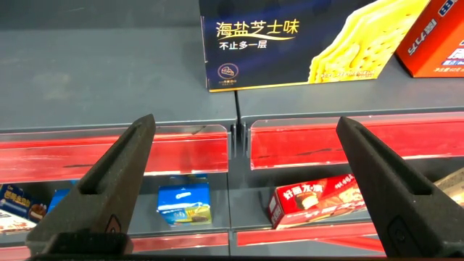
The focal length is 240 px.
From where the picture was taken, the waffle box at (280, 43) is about 0.18 m away.
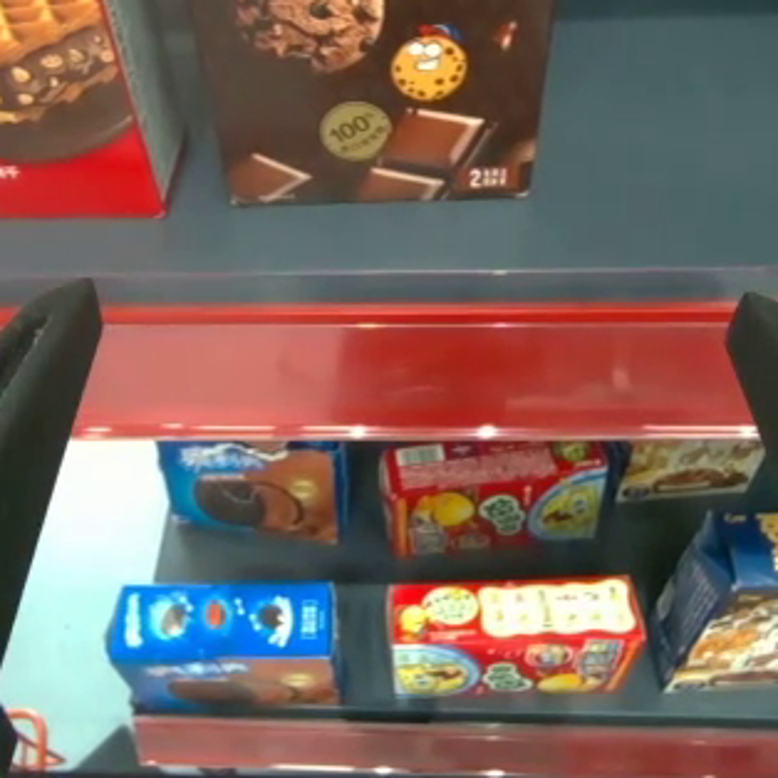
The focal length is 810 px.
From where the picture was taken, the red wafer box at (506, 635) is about 0.45 m away.
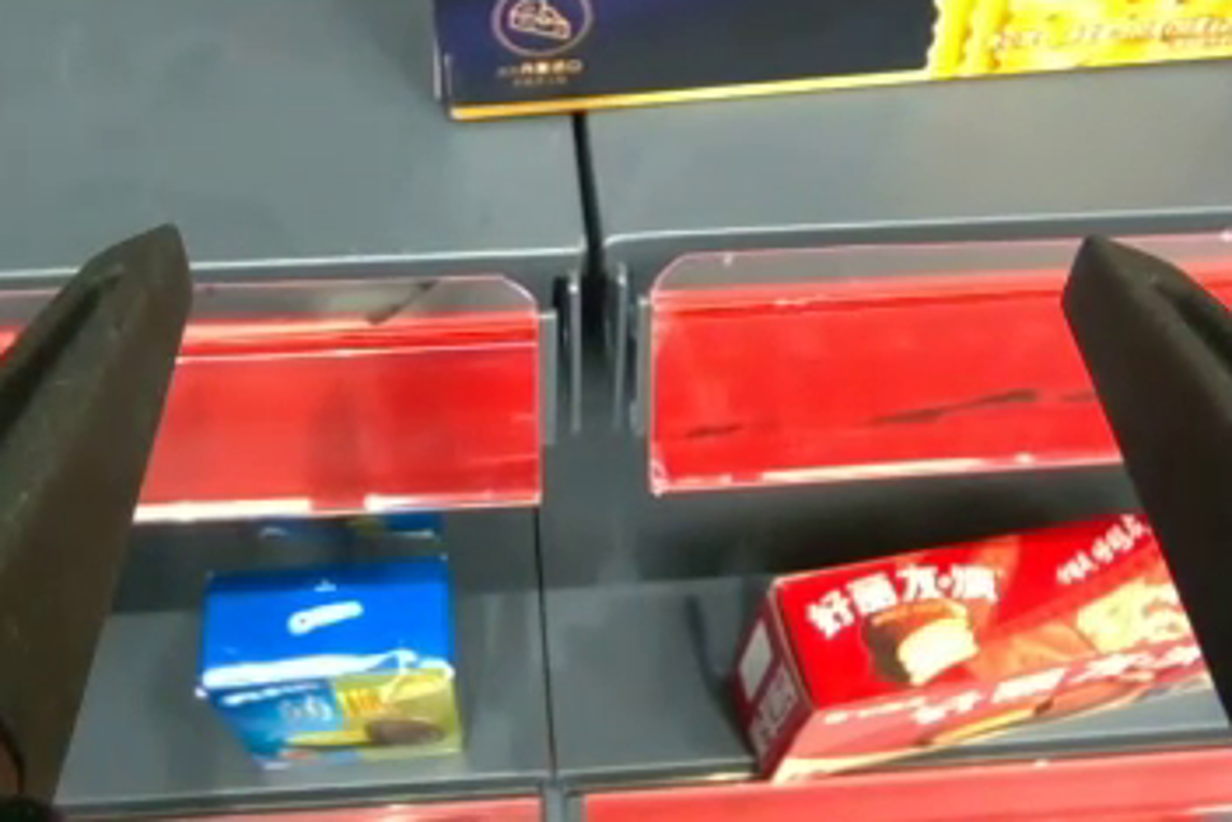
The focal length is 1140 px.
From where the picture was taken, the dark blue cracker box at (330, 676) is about 0.43 m away.
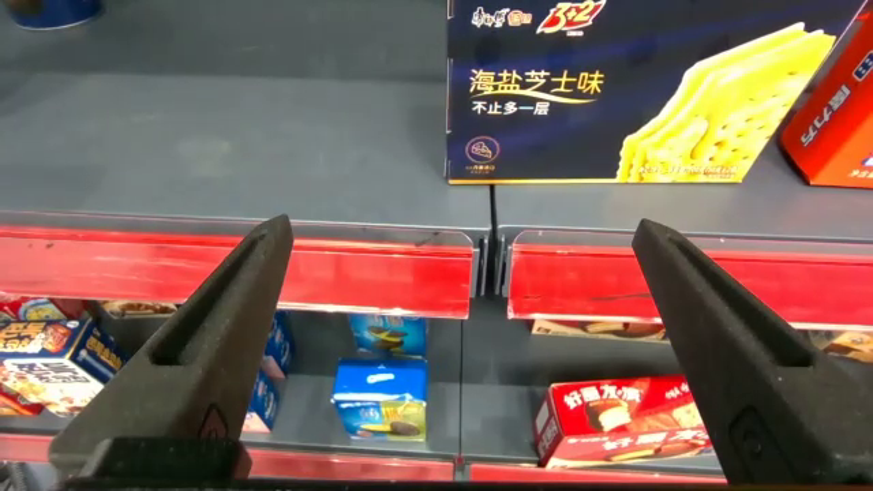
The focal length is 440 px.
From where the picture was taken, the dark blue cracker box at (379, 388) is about 0.45 m away.
